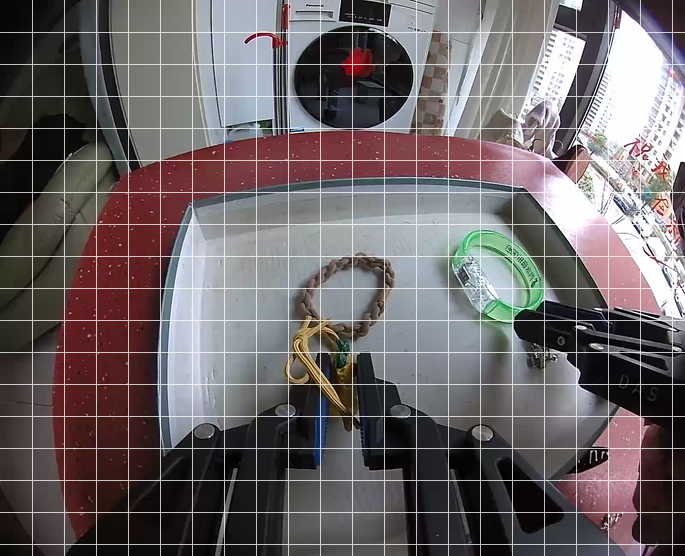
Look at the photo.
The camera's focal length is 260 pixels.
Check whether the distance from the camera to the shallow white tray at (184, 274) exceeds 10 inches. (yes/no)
no
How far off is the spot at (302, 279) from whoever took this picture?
roughly 6.2 inches
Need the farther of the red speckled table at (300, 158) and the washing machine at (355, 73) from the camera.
the washing machine
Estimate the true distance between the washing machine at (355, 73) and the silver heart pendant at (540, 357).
roughly 43.9 inches
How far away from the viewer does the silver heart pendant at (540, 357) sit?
roughly 5.4 inches
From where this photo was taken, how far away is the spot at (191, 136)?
roughly 23.6 inches
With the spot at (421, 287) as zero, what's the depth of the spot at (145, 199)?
roughly 1.6 inches
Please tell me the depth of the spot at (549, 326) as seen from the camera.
roughly 4.5 inches
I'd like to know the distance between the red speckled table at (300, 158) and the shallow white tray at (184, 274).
roughly 7.0 inches
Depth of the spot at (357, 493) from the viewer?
roughly 3.8 inches
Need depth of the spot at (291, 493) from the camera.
roughly 3.7 inches
